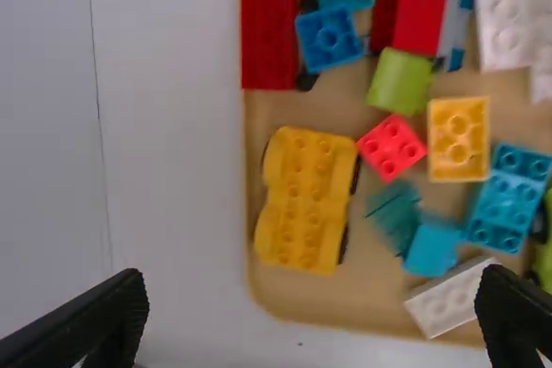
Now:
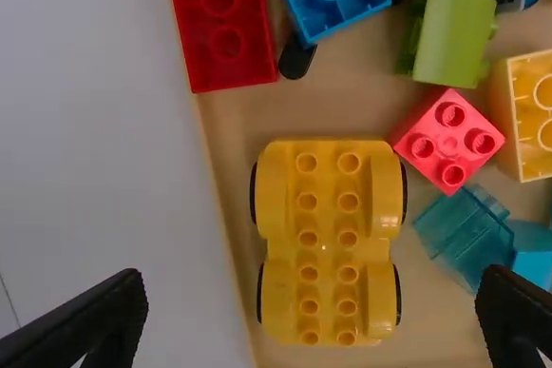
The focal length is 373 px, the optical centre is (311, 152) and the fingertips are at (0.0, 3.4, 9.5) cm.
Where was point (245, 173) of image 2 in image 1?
[265, 146]
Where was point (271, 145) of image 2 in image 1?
[281, 129]
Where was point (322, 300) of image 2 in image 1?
[295, 235]
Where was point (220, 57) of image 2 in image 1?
[261, 70]
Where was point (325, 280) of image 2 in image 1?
[299, 222]
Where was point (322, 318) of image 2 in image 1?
[293, 247]
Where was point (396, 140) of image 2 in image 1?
[357, 140]
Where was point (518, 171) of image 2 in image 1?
[430, 173]
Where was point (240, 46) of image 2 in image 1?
[273, 66]
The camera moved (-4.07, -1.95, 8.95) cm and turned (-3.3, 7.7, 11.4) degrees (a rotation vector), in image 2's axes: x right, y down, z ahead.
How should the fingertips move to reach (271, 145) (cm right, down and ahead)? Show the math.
Same point in image 1: (281, 129)
Lens distortion: small
With the camera's turn undone = (281, 129) rotated by (3.3, -7.7, -11.4) degrees = (223, 118)
Disparity in x = 223 - 271 = -48 px
Pixels from centre = 223 - 311 = -88 px
Depth = (focal length * move right - pixels from centre * move ahead) / disparity = (373 * (-4.07) - (-88) * 8.95) / (-48) = (-1518.11 - (-787.6)) / (-48) = -730.51 / (-48) = 15.2 cm
Right of the camera = (x - centre x) * depth / focal length = (271 - 311) * 15.2 / 373 = -1.6 cm
Down from the camera = (y - centre y) * depth / focal length = (145 - 152) * 15.2 / 373 = -0.3 cm
From the fingertips = (right, down, depth) - fingertips = (-1.6, -0.3, 15.2) - (0.0, 3.4, 9.5) = (-1.6, -3.7, 5.7) cm
Between the fingers? no
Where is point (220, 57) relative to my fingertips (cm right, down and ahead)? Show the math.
Same point in image 1: (261, 70)
Lens distortion: small
With the camera's turn undone = (261, 70) rotated by (3.3, -7.7, -11.4) degrees = (190, 62)
Disparity in x = 190 - 220 = -30 px
Pixels from centre = 190 - 311 = -121 px
Depth = (focal length * move right - pixels from centre * move ahead) / disparity = (373 * (-4.07) - (-121) * 8.95) / (-30) = (-1518.11 - (-1082.95)) / (-30) = -435.16 / (-30) = 14.5 cm
Right of the camera = (x - centre x) * depth / focal length = (220 - 311) * 14.5 / 373 = -3.5 cm
Down from the camera = (y - centre y) * depth / focal length = (57 - 152) * 14.5 / 373 = -3.7 cm
From the fingertips = (right, down, depth) - fingertips = (-3.5, -3.7, 14.5) - (0.0, 3.4, 9.5) = (-3.5, -7.1, 5.0) cm
Between the fingers? no
